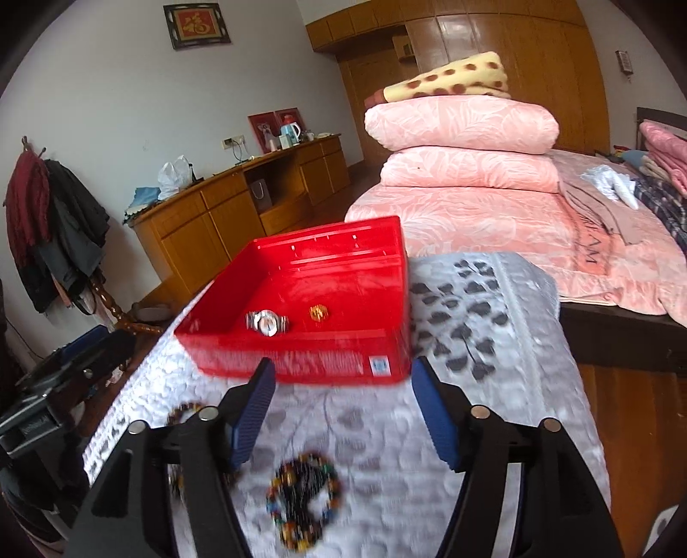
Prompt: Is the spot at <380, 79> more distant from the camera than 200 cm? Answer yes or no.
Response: Yes

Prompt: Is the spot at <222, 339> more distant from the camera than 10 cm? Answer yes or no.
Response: Yes

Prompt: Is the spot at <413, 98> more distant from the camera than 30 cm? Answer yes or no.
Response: Yes

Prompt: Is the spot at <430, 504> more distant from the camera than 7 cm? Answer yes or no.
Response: Yes

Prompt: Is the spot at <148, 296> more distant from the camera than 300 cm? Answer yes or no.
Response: No

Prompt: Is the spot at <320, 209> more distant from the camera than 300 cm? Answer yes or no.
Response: No

